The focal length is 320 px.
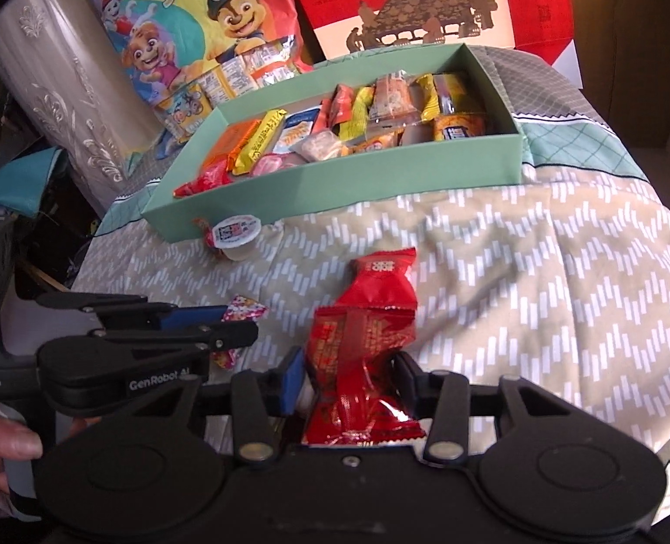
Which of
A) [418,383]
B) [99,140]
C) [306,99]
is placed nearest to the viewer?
[418,383]

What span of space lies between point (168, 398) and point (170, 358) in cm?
5.6

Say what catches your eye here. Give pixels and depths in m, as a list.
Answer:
- green box [337, 187]: 0.254 m
- red foil snack packet [359, 339]: 0.137 m
- jelly cup [234, 233]: 0.277 m

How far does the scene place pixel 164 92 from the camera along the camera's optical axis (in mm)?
471

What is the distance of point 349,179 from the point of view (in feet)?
0.81

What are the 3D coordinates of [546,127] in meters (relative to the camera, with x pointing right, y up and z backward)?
(0.218, 0.153, -0.260)

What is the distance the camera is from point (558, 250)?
0.19 meters

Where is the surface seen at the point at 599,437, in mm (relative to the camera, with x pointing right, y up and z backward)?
(55, -35, -44)

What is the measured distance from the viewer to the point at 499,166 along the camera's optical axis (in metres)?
0.21

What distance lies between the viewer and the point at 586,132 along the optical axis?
23.6cm

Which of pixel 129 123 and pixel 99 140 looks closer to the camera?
pixel 99 140

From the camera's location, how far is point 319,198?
0.876ft

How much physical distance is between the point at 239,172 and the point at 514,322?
335 millimetres

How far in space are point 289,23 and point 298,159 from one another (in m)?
0.28

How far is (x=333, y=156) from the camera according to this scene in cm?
30.9

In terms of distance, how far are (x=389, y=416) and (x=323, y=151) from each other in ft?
0.86

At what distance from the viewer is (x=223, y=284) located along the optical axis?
286 mm

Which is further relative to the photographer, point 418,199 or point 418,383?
point 418,199
